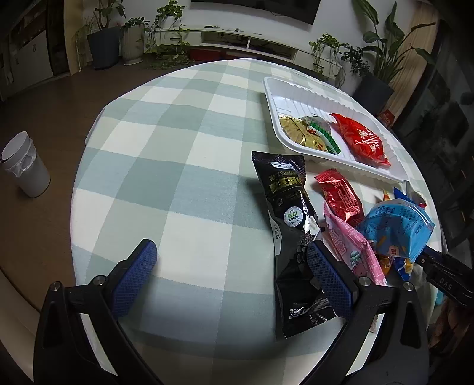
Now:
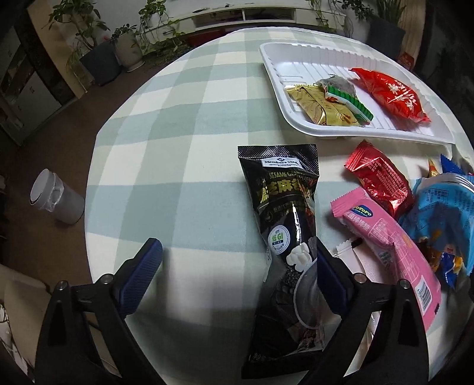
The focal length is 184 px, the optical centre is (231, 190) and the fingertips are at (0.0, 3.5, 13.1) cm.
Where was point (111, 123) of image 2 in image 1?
[121, 101]
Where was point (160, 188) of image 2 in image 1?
[164, 164]
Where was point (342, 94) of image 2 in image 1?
[320, 129]
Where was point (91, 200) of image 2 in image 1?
[88, 160]
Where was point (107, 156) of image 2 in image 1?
[113, 128]
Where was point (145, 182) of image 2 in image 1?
[149, 157]
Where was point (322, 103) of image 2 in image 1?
[304, 132]
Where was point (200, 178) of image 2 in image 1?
[201, 164]
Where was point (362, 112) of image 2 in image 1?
[332, 146]
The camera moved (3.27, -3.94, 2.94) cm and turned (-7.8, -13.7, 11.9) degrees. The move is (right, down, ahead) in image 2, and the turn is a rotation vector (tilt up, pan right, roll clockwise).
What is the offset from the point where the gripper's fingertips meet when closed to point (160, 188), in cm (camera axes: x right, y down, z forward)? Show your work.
Same point in image 1: (164, 164)
Lens distortion: small
With the camera's turn undone = (164, 164) rotated by (7.8, 13.7, -11.9) degrees = (203, 150)
Disparity in x = 203 − 160 = 43 px
Pixels from centre = 203 − 231 = -28 px
Depth = (focal length × move right − pixels from centre × move ahead) ÷ disparity = (184 × 3.27 − (-28) × 2.94) ÷ 43 = (601.68 − (-82.32)) ÷ 43 = 684 ÷ 43 = 15.9 cm
Right of the camera ≈ -6.5 cm
Down from the camera ≈ -0.1 cm
Offset = (right, down, depth) − fingertips = (-6.5, -0.1, 15.9) − (0.0, 3.5, 13.1) = (-6.5, -3.6, 2.8) cm
Would closing now pinch that exact spot? no
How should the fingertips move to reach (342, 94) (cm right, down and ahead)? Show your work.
Same point in image 1: (320, 129)
Lens distortion: too large to triangulate
Depth ≈ 13.7 cm
Right of the camera ≈ 10.9 cm
Down from the camera ≈ -9.3 cm
Offset = (right, down, depth) − fingertips = (10.9, -9.3, 13.7) − (0.0, 3.5, 13.1) = (10.9, -12.8, 0.6) cm
Would closing now pinch that exact spot? no
